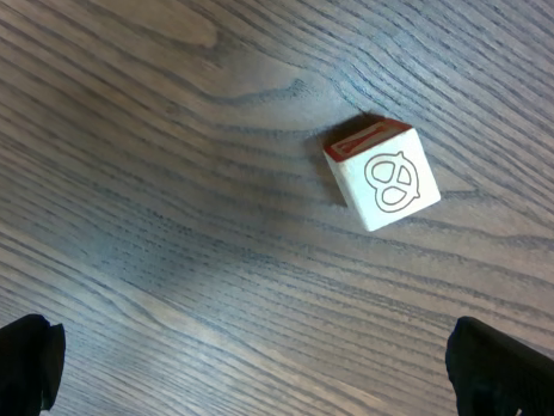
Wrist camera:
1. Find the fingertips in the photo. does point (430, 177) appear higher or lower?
Higher.
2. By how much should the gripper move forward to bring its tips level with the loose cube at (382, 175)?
~60 mm.
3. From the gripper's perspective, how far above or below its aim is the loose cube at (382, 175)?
Up: 19 mm.
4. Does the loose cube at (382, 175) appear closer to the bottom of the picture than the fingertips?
No.
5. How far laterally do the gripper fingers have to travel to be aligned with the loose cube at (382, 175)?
Right: 52 mm.
